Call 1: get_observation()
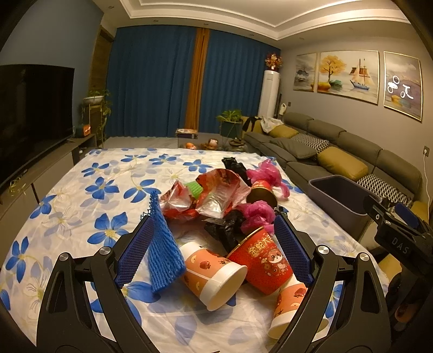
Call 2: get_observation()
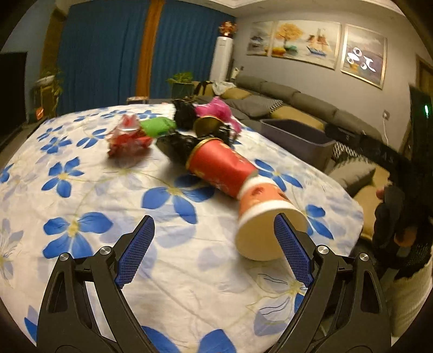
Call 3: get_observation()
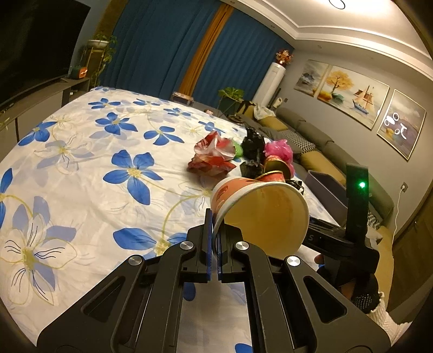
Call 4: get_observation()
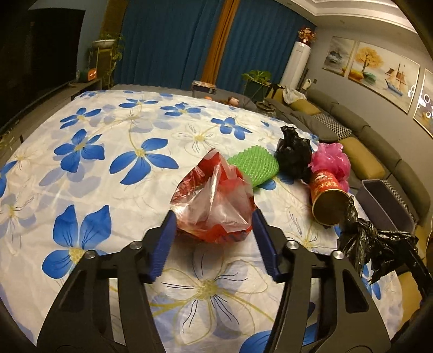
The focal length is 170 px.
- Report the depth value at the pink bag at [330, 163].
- 24.3 centimeters
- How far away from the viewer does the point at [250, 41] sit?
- 230.4 centimeters
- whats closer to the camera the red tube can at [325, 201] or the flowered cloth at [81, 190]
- the flowered cloth
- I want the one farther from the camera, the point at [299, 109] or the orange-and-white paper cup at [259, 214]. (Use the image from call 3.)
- the point at [299, 109]
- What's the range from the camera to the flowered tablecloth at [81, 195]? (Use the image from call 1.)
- 31.5 centimeters
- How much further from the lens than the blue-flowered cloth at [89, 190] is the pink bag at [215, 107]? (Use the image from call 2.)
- 22.8 centimeters
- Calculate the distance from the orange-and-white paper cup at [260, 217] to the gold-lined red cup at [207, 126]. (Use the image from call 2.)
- 27.5 centimeters
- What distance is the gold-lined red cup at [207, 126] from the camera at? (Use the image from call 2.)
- 35.9 centimeters
